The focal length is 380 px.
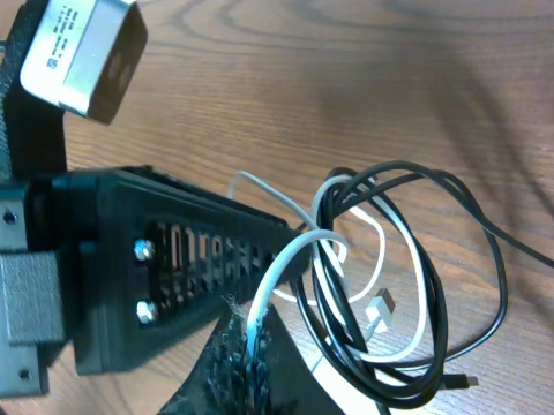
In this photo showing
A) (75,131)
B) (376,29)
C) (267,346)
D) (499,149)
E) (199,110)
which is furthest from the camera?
(75,131)

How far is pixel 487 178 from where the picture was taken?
0.293m

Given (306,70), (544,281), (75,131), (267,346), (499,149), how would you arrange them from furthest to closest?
(75,131) > (306,70) > (499,149) > (544,281) > (267,346)

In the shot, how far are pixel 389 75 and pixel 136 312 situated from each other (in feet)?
1.012

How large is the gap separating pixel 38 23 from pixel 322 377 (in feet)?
1.031

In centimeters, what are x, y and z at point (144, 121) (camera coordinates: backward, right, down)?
(-49.5, -18.1, -11.7)

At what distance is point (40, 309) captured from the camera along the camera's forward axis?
0.096 metres

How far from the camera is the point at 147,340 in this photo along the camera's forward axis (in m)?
0.118

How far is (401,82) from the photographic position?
1.108 feet

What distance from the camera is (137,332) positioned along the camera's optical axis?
0.117 metres

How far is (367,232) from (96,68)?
0.851 ft

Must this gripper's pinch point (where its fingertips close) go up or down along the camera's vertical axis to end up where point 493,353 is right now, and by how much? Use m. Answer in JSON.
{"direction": "down", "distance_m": 0.066}

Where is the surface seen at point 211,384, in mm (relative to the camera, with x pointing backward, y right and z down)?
(-60, -11, 29)

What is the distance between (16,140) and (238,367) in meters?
0.106

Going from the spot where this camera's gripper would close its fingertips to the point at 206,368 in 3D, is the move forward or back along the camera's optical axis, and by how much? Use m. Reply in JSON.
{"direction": "back", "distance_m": 0.030}

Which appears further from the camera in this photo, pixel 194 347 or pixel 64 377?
pixel 64 377

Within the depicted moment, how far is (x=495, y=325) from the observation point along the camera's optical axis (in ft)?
0.896

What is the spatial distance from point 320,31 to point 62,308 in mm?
369

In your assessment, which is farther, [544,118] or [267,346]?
[544,118]

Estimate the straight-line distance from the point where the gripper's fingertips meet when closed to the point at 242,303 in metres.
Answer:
0.041

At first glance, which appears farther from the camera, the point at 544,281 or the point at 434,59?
the point at 434,59

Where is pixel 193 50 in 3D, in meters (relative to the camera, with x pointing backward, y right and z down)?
(-0.473, -0.109, -0.204)

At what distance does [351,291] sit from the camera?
0.324 m

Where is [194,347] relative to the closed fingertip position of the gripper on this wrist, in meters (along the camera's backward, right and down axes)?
(-0.295, -0.078, 0.114)

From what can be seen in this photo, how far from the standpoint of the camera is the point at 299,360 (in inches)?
2.77

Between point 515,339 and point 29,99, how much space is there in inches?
12.29

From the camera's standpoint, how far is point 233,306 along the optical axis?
5.27 inches
